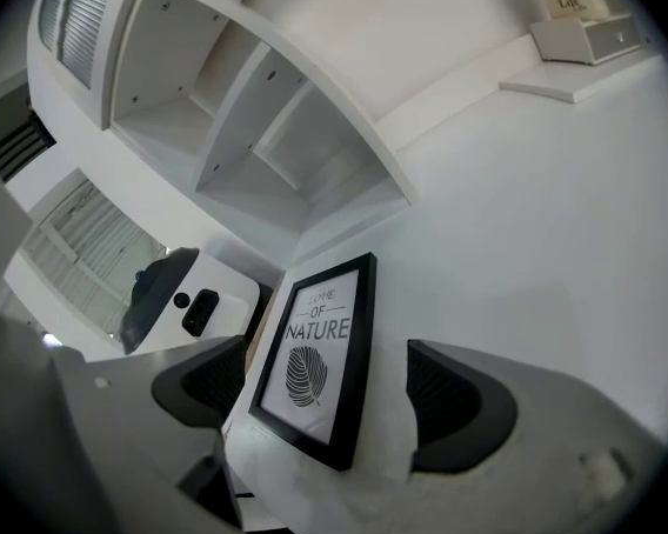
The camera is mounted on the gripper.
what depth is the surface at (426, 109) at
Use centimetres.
26.4
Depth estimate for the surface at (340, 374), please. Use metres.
0.146
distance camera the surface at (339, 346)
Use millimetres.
166
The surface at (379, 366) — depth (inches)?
5.5
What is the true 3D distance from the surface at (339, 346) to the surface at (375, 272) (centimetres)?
9.0
